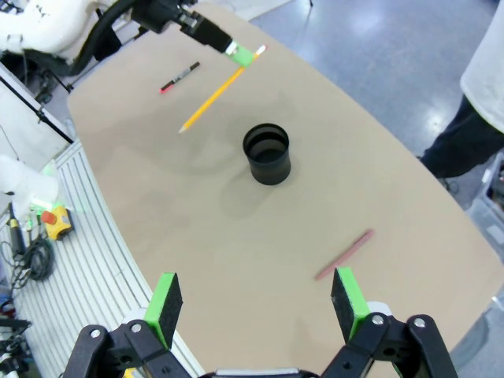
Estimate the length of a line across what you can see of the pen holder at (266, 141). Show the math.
Real size ≈ 11.6 cm
Edge pixels: (264, 123), (268, 184)
Size in the image = √((268 - 264)² + (184 - 123)²) = 61 px
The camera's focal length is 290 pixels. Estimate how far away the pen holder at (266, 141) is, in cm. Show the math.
Distance from the camera = focal length × real size / size in the image = 290 × 11.6 / 61 = 55.1 cm
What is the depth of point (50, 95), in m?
2.22
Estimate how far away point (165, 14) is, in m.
0.30
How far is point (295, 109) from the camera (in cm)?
62.1
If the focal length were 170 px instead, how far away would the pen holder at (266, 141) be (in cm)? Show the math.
Distance from the camera = focal length × real size / size in the image = 170 × 11.6 / 61 = 32.3 cm
